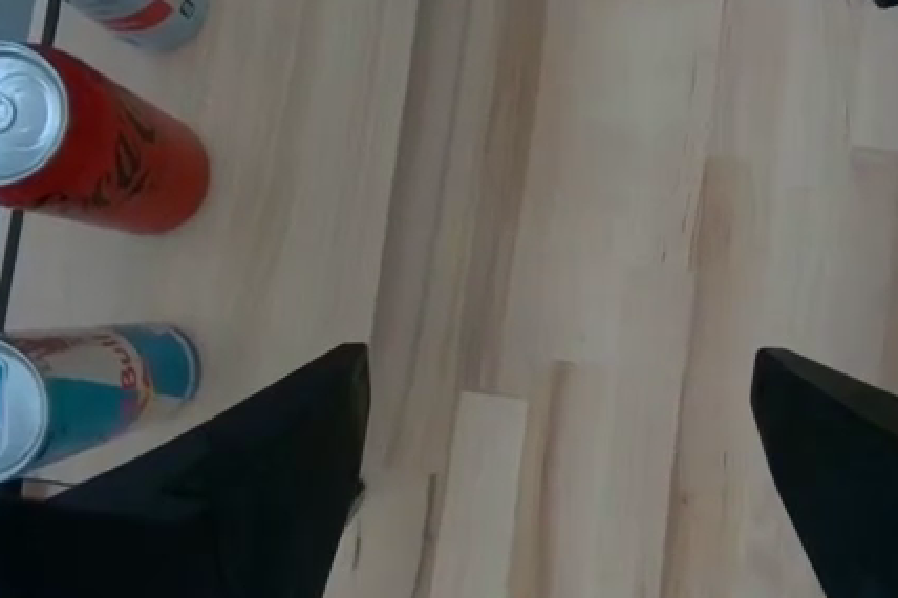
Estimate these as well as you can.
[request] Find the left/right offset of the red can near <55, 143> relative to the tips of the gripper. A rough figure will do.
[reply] left: 18 centimetres
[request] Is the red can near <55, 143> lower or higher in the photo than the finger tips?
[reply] higher
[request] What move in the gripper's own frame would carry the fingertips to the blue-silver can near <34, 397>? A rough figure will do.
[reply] left: 18 centimetres, down: 7 centimetres, forward: 11 centimetres
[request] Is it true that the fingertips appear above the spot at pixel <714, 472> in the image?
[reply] yes
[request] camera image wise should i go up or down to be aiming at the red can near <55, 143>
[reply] up
